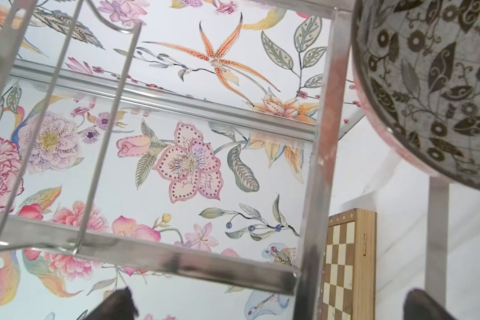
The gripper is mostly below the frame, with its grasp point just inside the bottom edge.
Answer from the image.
<question>Tell the distance of the fingers tips to the brown-and-cream chessboard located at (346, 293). Roughly is fine. Say it as you would aloud.</question>
<answer>thirty-one centimetres</answer>
<question>wrist view, how much up or down to line the jaws with the floral bowl located at (478, 12)? Roughly is fine. Say it as you would aloud.</question>
<answer>seven centimetres up</answer>
<question>How far ahead of your fingertips is the floral bowl located at (478, 12), counting only the way the gripper faces? Roughly is fine. Say it as you would aloud.</question>
<answer>eleven centimetres</answer>
<question>Where does the floral bowl located at (478, 12) sit, left or right, with respect to the gripper?</question>
<answer>right</answer>
